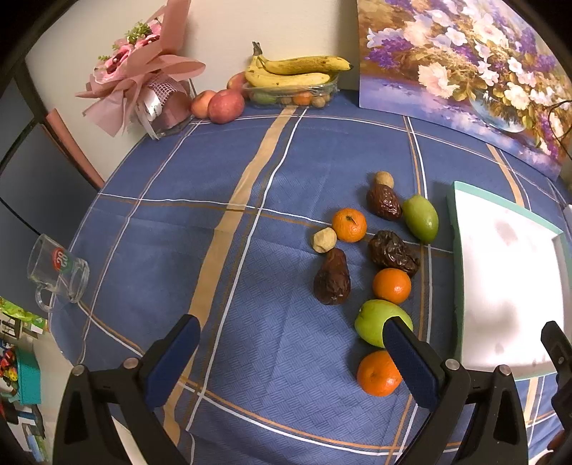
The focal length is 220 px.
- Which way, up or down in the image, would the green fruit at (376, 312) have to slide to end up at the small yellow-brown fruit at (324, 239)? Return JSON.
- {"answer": "up"}
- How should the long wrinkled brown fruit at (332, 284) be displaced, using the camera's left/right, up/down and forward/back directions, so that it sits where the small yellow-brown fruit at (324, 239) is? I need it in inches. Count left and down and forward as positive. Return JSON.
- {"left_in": 0.1, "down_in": -1.5, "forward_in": 1.2}
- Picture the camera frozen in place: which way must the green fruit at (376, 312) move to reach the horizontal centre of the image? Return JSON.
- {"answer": "left"}
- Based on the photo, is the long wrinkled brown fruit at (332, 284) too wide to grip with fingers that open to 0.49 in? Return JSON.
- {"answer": true}
